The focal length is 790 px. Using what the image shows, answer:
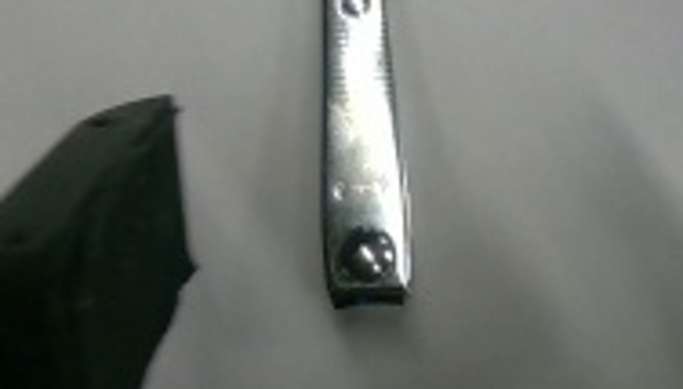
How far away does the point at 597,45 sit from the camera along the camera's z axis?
0.384 feet

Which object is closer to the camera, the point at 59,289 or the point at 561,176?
the point at 59,289

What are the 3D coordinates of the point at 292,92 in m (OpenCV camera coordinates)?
(-0.007, -0.016, 0.123)

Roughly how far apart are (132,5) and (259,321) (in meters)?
0.05

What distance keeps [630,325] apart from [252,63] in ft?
0.23

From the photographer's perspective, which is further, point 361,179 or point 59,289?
point 361,179

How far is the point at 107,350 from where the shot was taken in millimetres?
76

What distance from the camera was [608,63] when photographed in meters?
0.12

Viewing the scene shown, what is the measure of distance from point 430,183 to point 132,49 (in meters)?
0.05

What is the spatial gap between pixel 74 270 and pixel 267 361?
5.4 cm

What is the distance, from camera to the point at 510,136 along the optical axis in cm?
11.8

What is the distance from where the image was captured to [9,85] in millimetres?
129

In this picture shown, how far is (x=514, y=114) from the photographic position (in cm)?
11.8

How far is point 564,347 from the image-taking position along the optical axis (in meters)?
0.11

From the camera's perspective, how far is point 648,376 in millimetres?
112

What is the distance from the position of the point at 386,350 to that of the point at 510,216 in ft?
0.09

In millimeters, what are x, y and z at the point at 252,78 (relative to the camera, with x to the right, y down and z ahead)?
(-14, -18, 124)

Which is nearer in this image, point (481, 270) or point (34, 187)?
point (34, 187)

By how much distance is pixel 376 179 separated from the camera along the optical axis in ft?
0.37

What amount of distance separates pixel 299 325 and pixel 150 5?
0.06 metres

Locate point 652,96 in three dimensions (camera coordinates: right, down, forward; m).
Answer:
(0.047, -0.015, 0.115)
